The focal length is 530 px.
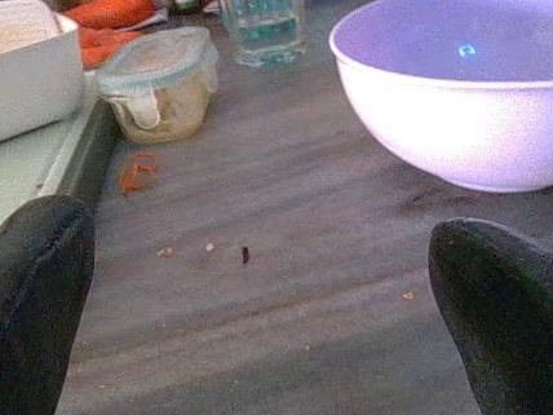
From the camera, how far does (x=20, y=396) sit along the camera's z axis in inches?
2.55

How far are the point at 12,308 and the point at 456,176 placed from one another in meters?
0.163

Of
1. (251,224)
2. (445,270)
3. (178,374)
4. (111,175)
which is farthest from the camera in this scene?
(111,175)

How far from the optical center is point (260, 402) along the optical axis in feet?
0.519

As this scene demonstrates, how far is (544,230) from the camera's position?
200mm

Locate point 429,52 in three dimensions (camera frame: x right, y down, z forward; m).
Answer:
(0.073, -0.074, 0.254)

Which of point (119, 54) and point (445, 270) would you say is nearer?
point (445, 270)

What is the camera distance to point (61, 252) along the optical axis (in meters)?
0.079

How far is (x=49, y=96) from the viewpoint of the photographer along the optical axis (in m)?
0.294

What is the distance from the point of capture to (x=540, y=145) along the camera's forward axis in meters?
0.166

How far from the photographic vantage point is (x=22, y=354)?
0.212 ft

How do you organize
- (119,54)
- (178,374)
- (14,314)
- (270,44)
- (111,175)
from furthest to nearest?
(270,44), (119,54), (111,175), (178,374), (14,314)

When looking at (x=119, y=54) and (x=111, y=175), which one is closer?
(x=111, y=175)

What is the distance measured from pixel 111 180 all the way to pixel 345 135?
0.131m

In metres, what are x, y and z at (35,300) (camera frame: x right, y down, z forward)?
(-0.032, 0.013, 0.068)

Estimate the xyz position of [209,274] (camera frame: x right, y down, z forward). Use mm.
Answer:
(-27, 27, 209)

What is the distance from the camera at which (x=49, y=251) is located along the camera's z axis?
7.5cm

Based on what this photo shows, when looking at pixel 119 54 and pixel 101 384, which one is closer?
pixel 101 384

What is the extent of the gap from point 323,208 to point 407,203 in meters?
0.035

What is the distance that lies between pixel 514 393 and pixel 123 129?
273mm

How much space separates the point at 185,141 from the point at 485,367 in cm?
25.2

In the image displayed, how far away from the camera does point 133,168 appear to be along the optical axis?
293mm

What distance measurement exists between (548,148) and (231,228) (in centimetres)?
12.6
